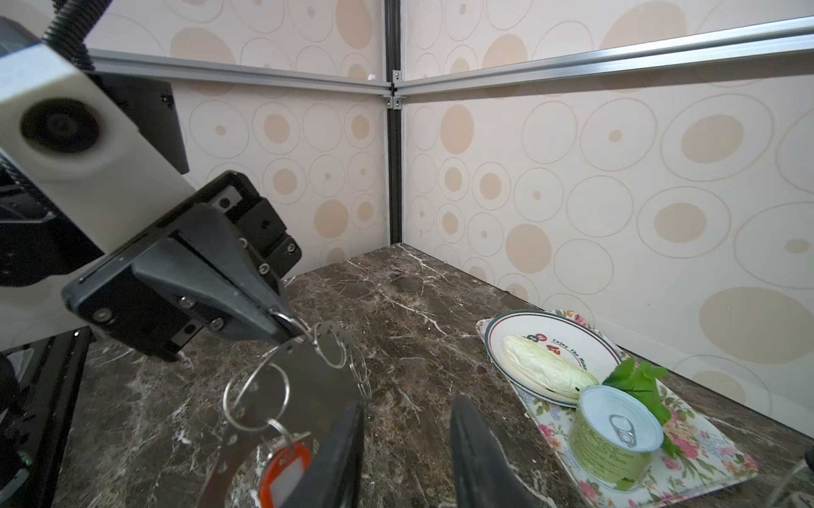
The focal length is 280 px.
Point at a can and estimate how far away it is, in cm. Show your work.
Pixel: (617, 432)
Opposite edges: (590, 475), (633, 397)
Size in the image = √((633 - 590)² + (475 - 397)²) = 89 px
Physical size ≈ 9.3 cm
Distance from the camera = focal length × physical size / size in the image = 280 × 9.3 / 89 = 29.3 cm
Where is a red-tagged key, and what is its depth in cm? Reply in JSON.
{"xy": [289, 462], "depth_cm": 11.5}
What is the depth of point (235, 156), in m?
0.616
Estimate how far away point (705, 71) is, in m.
0.374
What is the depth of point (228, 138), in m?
0.599
